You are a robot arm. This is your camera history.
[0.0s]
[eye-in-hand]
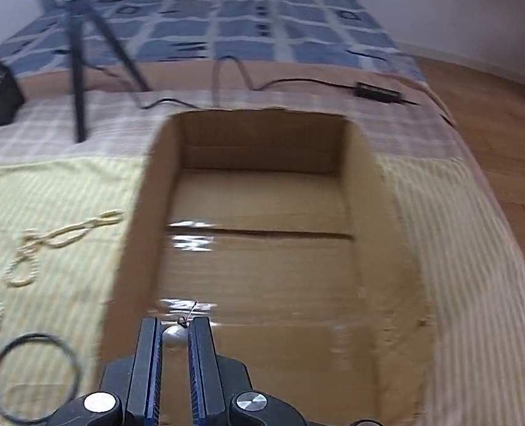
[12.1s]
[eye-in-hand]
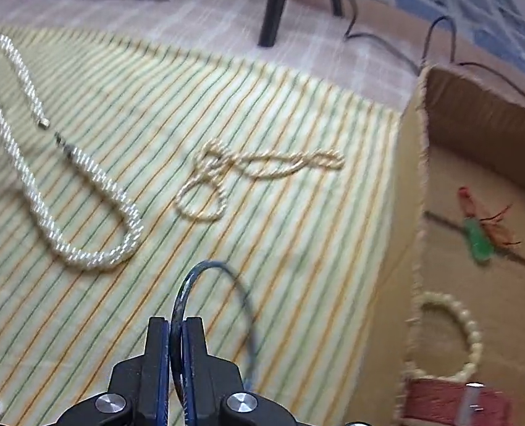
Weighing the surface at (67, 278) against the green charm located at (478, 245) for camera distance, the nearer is the surface at (67, 278).
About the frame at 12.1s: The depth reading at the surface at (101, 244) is 19.5 centimetres.
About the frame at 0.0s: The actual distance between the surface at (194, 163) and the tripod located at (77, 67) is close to 19.6 centimetres.
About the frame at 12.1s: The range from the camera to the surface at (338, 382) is 17.6 centimetres.
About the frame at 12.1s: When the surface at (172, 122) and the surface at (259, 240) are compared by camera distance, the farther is the surface at (172, 122).
